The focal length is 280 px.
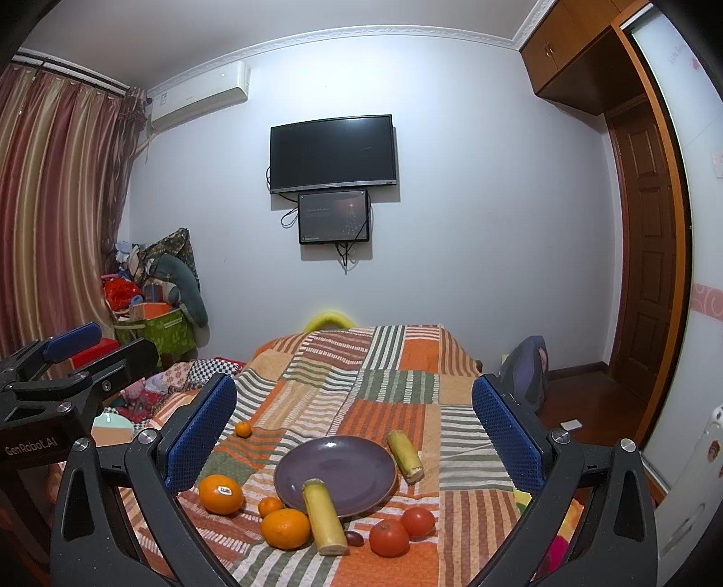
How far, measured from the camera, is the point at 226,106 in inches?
58.14

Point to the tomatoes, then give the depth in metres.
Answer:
(389,538), 0.229 metres

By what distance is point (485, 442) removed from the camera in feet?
1.457

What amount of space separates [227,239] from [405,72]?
159.6 centimetres

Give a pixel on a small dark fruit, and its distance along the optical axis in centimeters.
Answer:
(354,538), 24.5 centimeters

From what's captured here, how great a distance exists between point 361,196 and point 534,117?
134.7 centimetres

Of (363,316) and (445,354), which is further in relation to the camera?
(363,316)

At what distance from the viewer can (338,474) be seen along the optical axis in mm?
387

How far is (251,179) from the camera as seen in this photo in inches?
61.37

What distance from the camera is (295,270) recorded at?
1636mm

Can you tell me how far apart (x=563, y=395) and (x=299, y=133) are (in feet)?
7.680

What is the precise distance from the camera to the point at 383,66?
136.7 cm

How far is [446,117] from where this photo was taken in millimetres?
1407

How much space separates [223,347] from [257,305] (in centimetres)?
43.4

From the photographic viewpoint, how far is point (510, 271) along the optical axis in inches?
60.54

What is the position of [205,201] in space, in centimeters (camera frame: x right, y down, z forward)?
(-104.2, -62.9, 159.9)

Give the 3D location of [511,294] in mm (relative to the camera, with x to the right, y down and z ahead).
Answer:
(934, 3, 1561)

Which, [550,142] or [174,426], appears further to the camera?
[550,142]

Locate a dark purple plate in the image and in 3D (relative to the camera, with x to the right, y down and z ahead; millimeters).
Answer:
(344, 466), at (-28, 291, 407)

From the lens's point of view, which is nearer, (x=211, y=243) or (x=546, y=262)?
(x=546, y=262)
